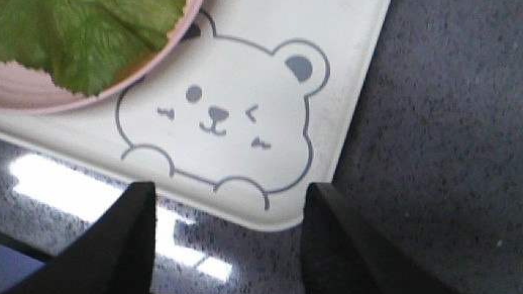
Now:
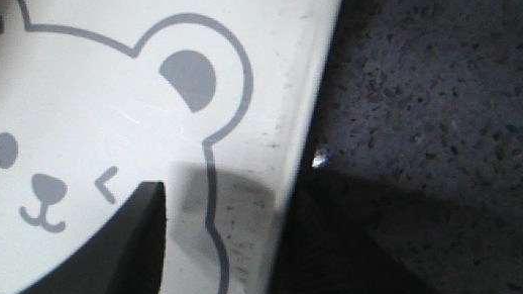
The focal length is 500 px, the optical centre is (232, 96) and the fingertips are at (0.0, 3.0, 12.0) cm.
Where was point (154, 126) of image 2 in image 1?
[279, 88]
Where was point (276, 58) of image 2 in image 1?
[342, 63]
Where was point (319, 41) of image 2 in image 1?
[366, 57]
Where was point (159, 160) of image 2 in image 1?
[280, 102]
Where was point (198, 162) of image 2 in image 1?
[300, 105]
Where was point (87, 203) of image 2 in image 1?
[240, 121]
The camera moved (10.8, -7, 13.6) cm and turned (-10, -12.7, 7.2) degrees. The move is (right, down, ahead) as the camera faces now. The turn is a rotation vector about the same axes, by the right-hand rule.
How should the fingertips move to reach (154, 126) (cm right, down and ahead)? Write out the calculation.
Same point in image 1: (279, 88)
Lens distortion: small
Without the rotation = (279, 88) rotated by (10, 12.7, -7.2) degrees = (390, -17)
Parallax in x = 390 - 154 = 236 px
Pixels from centre = 390 - 232 = 158 px
Depth = (focal length * move right - pixels from centre * move ahead) / parallax = (500 * 10.8 - 158 * 13.6) / 236 = (5400 - 2148.8) / 236 = 3251.2 / 236 = 13.8 cm
Right of the camera = (x - centre x) * depth / focal length = (154 - 232) * 13.8 / 500 = -2.2 cm
Down from the camera = (y - centre y) * depth / focal length = (126 - 96) * 13.8 / 500 = 0.8 cm
Offset = (right, down, depth) - fingertips = (-2.2, 0.8, 13.8) - (0.0, 3.0, 12.0) = (-2.2, -2.2, 1.8) cm
If I closed now, would that point be between the fingertips? no
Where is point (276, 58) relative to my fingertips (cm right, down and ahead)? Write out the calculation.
Same point in image 1: (342, 63)
Lens distortion: small
Without the rotation = (342, 63) rotated by (10, 12.7, -7.2) degrees = (460, -56)
Parallax in x = 460 - 276 = 184 px
Pixels from centre = 460 - 232 = 228 px
Depth = (focal length * move right - pixels from centre * move ahead) / parallax = (500 * 10.8 - 228 * 13.6) / 184 = (5400 - 3100.8) / 184 = 2299.2 / 184 = 12.5 cm
Right of the camera = (x - centre x) * depth / focal length = (276 - 232) * 12.5 / 500 = 1.1 cm
Down from the camera = (y - centre y) * depth / focal length = (58 - 96) * 12.5 / 500 = -0.9 cm
Offset = (right, down, depth) - fingertips = (1.1, -0.9, 12.5) - (0.0, 3.0, 12.0) = (1.1, -3.9, 0.5) cm
If I closed now, would that point be between the fingertips? no
